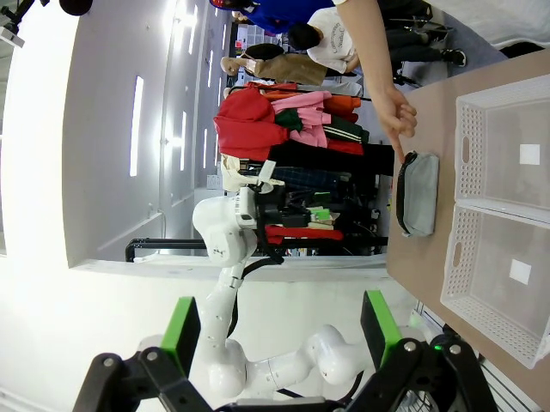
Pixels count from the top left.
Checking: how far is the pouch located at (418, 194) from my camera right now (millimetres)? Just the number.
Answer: 744
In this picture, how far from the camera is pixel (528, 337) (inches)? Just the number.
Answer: 14.5
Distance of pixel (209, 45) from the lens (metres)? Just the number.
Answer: 5.368
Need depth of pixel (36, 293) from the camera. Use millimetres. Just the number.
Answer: 1746
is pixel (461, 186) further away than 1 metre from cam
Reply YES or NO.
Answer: NO
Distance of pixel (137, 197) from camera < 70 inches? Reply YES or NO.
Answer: NO
